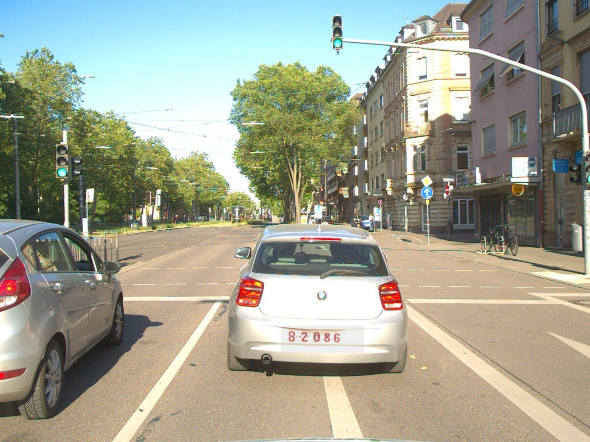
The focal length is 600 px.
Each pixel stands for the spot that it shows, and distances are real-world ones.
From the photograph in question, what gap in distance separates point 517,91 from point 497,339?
77.5ft

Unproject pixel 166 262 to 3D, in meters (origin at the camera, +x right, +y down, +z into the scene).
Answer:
(-4.09, 1.24, 18.98)

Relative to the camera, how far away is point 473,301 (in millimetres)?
10811

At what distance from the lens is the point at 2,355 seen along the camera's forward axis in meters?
3.98

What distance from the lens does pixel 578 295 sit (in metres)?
11.7

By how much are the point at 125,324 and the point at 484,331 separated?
4.72 meters

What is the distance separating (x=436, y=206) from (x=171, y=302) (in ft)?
136

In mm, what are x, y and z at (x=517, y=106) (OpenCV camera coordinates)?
(10727, -5263, 28500)

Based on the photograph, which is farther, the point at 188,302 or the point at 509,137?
the point at 509,137

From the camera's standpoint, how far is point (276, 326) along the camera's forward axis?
520 cm

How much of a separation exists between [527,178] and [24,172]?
46.6 meters

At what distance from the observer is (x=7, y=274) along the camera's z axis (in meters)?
4.20

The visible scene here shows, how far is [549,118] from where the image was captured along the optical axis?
994 inches

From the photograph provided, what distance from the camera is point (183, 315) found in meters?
9.05

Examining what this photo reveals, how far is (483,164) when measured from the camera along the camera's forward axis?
33391mm

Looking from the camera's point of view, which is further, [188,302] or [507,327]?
[188,302]

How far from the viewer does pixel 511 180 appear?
25.9m

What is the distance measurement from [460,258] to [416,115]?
30544 mm

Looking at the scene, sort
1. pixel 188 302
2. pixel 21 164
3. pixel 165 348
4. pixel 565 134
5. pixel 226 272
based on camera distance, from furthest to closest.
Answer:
1. pixel 21 164
2. pixel 565 134
3. pixel 226 272
4. pixel 188 302
5. pixel 165 348

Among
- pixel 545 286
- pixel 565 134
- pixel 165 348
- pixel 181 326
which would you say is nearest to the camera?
pixel 165 348

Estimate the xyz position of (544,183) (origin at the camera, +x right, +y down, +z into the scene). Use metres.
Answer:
(10.88, -1.53, 25.77)

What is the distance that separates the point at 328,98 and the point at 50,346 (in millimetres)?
64675

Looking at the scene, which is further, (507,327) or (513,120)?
(513,120)
